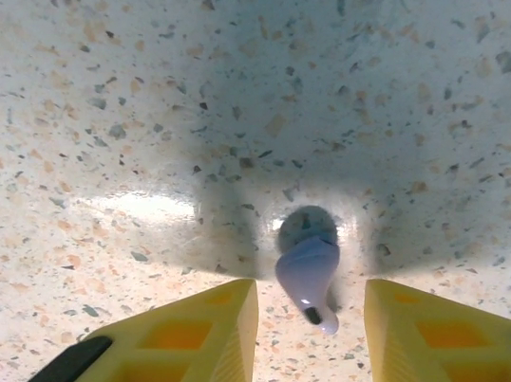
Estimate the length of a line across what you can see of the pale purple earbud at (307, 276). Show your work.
True span ~ 2.0 cm
Edge pixels: (306, 318), (308, 238)
Span in pixels = sqrt((308 - 306)**2 + (318 - 238)**2) = 80 px
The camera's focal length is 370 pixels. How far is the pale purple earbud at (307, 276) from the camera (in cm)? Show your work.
Distance = focal length * true span / span in pixels = 370 * 2.0 / 80 = 9.2 cm
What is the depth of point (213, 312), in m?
0.073
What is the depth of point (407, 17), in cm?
7.2
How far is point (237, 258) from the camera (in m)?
0.097
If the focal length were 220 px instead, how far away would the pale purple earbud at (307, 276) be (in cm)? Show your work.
Distance = focal length * true span / span in pixels = 220 * 2.0 / 80 = 5.5 cm
